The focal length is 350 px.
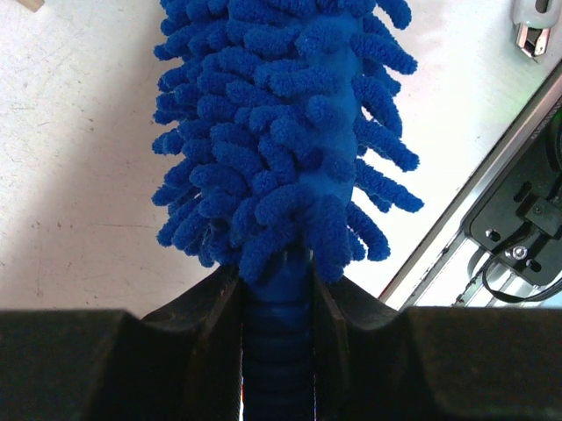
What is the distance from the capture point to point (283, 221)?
103mm

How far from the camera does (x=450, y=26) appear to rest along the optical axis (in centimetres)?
23.6

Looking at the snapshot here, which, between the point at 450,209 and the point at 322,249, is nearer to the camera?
the point at 322,249

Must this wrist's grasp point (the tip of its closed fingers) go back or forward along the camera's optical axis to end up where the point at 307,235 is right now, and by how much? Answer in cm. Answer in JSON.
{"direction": "back", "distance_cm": 4.5}

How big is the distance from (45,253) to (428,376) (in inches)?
11.58

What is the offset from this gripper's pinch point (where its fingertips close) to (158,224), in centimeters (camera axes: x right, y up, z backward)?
(-8.8, 0.7, -10.2)

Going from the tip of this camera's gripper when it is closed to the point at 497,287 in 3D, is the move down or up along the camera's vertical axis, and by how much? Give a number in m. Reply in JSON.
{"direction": "down", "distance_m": 0.037}

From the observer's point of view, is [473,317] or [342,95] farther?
[342,95]

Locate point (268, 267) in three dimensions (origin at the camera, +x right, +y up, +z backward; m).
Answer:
(-0.004, -0.018, -0.107)

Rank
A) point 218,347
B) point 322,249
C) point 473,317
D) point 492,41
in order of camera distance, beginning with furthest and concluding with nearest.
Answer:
1. point 492,41
2. point 322,249
3. point 218,347
4. point 473,317

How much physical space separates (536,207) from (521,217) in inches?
0.42

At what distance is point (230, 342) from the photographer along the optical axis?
0.290ft

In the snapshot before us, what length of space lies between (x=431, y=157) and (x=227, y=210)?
0.185m

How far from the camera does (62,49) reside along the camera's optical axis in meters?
0.247

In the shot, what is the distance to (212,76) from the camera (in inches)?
4.29

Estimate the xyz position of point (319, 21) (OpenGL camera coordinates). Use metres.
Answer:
(0.011, 0.057, -0.103)

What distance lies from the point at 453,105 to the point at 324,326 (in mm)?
215

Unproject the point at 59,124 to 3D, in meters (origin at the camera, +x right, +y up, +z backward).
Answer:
(-0.163, 0.063, -0.250)

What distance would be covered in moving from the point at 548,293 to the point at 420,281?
0.084m

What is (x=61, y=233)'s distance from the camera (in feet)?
0.837

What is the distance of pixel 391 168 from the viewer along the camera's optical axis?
24.3 cm

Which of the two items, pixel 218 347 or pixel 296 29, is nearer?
pixel 218 347

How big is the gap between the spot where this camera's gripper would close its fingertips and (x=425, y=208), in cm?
14.2

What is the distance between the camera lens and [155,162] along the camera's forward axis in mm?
249

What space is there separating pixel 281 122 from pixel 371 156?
0.521 ft

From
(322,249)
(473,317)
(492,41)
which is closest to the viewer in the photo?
(473,317)

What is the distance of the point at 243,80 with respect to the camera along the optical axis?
10.9 cm
